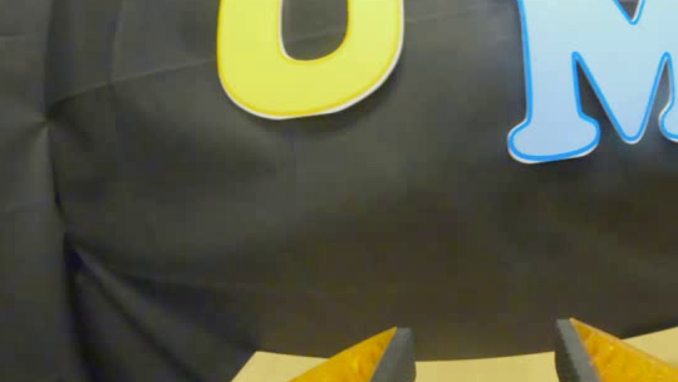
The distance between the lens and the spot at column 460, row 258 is 55.8 centimeters.
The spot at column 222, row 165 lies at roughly 62.2 centimeters from the camera.
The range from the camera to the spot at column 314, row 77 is 54.6 centimeters.
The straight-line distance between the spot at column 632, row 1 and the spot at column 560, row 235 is 40.7 centimeters.
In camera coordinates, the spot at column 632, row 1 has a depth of 38.6 centimeters.
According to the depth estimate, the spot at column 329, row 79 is 54.1 centimeters from the camera.
